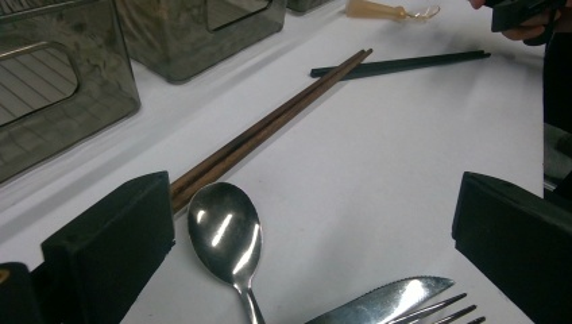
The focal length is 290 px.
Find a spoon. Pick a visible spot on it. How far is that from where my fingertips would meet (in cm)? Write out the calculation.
Where the fingertips would meet: at (311, 181), depth: about 11.4 cm
Spoon: at (225, 234), depth: about 14.1 cm
Ahead = object depth - fingertip depth = 14.1 - 11.4 = 2.7 cm
Right of the fingertips: about -3.9 cm
Down from the fingertips: about 2.7 cm
Straight-line distance = sqrt(ahead^2 + right^2 + down^2) = sqrt(2.7^2 + (-3.9)^2 + 2.7^2) = 5.5 cm
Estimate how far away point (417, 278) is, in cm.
15.0
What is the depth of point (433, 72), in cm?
30.2
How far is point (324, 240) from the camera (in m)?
0.159
